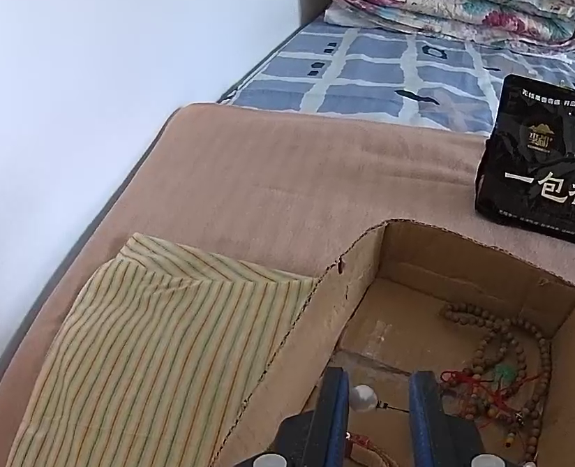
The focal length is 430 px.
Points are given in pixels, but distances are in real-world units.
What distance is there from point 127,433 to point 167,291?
124 mm

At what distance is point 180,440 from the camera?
0.25m

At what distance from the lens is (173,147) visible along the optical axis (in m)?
0.52

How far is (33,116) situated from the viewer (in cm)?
33.3

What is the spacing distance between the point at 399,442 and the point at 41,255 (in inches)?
13.97

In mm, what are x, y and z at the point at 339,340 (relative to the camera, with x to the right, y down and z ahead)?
(36, 76, 299)

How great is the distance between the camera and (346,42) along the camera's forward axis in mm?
932

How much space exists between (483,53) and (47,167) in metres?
0.96

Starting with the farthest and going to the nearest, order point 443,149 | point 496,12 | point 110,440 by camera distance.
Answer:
point 496,12 → point 443,149 → point 110,440

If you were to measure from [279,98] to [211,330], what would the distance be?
470 millimetres

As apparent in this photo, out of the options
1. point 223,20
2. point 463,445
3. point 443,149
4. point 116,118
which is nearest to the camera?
point 463,445

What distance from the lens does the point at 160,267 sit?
368mm

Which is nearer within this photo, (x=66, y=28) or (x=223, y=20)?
(x=66, y=28)

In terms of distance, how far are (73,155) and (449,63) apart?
0.74 m

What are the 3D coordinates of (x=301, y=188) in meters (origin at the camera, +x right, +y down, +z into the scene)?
(0.015, -0.047, 0.458)

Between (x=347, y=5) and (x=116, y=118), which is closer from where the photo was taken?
(x=116, y=118)

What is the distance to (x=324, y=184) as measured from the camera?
46.3 cm

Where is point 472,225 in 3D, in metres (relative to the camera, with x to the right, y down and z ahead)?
(0.185, -0.010, 0.405)

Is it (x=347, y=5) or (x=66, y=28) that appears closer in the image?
(x=66, y=28)

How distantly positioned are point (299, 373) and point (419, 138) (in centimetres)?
37.9

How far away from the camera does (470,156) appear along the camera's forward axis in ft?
1.62

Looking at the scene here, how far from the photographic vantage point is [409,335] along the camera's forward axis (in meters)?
0.30

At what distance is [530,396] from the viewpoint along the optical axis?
0.814 ft
